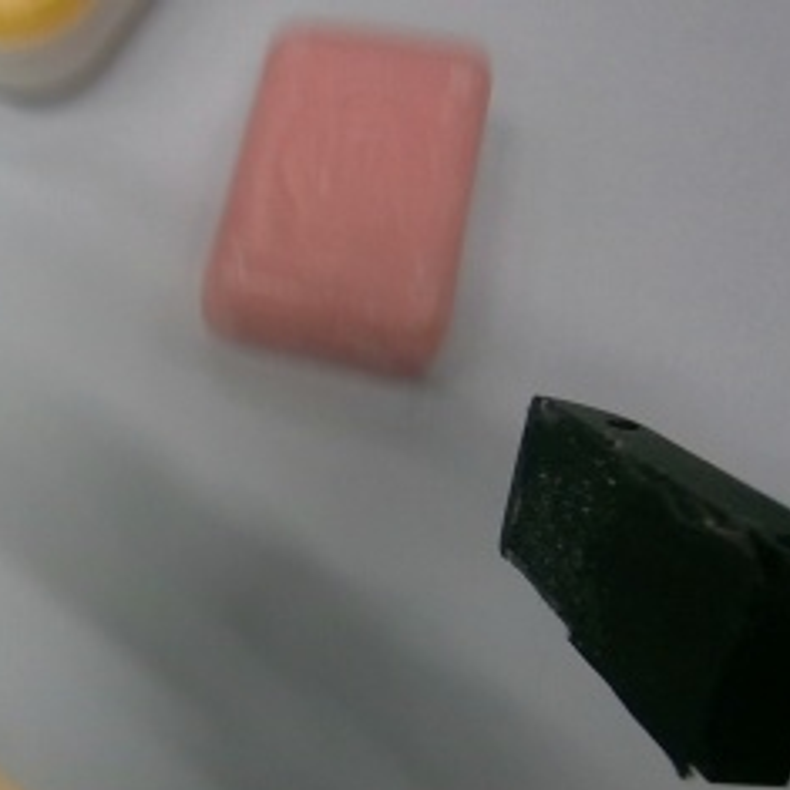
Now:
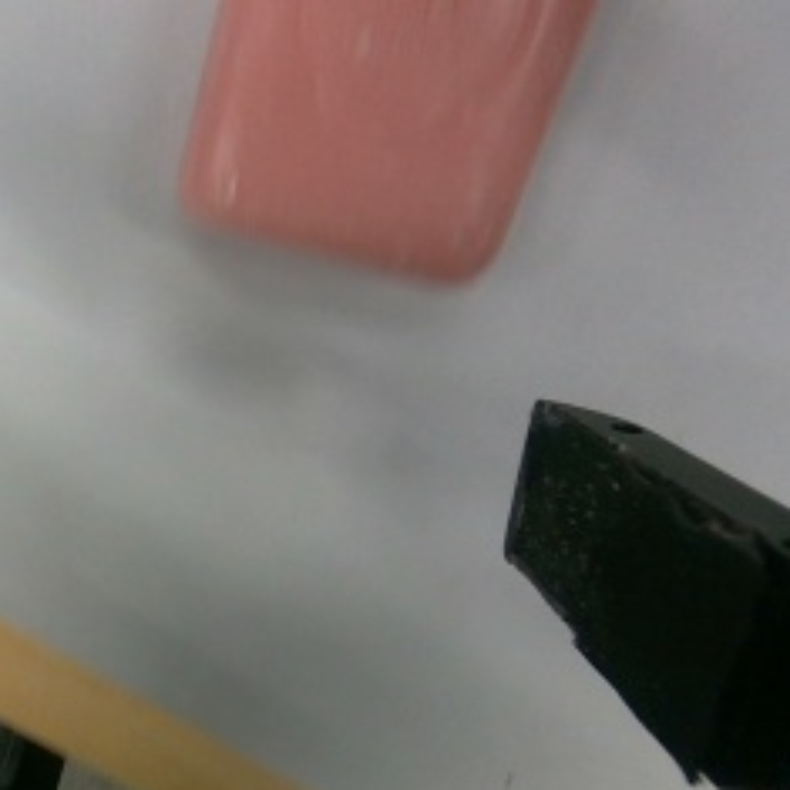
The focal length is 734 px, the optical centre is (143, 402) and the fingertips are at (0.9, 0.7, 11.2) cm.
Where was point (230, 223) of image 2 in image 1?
[241, 304]
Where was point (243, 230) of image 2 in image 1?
[251, 308]
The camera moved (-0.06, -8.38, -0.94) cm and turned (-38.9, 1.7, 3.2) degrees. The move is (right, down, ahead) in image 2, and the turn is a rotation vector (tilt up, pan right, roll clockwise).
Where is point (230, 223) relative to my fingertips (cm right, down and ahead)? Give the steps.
In image 1: (241, 304)
Lens distortion: small
Corrected for the turn = (241, 304) rotated by (38.9, -1.7, -3.2) degrees = (230, -378)
Parallax in y = -378 - 223 = -601 px
Pixels from centre = -378 - 402 = -780 px
Depth = (focal length × move down - pixels from centre × move ahead) / parallax = (734 × (-8.38) - (-780) × (-0.94)) / (-601) = (-6150.92 - 733.2) / (-601) = -6884.12 / (-601) = 11.5 cm
Right of the camera = (x - centre x) × depth / focal length = (230 - 143) × 11.5 / 734 = 1.4 cm
Down from the camera = (y - centre y) × depth / focal length = (223 - 402) × 11.5 / 734 = -2.8 cm
From the fingertips = (right, down, depth) - fingertips = (1.4, -2.8, 11.5) - (0.9, 0.7, 11.2) = (0.5, -3.5, 0.3) cm
Is that point where the fingertips would close? no
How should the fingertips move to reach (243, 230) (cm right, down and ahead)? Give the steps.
In image 1: (251, 308)
Lens distortion: small
Corrected for the turn = (251, 308) rotated by (38.9, -1.7, -3.2) degrees = (244, -370)
Parallax in y = -370 - 230 = -600 px
Pixels from centre = -370 - 402 = -772 px
Depth = (focal length × move down - pixels from centre × move ahead) / parallax = (734 × (-8.38) - (-772) × (-0.94)) / (-600) = (-6150.92 - 725.68) / (-600) = -6876.6 / (-600) = 11.5 cm
Right of the camera = (x - centre x) × depth / focal length = (243 - 143) × 11.5 / 734 = 1.6 cm
Down from the camera = (y - centre y) × depth / focal length = (230 - 402) × 11.5 / 734 = -2.7 cm
From the fingertips = (right, down, depth) - fingertips = (1.6, -2.7, 11.5) - (0.9, 0.7, 11.2) = (0.7, -3.4, 0.3) cm
Is that point where the fingertips would close? no
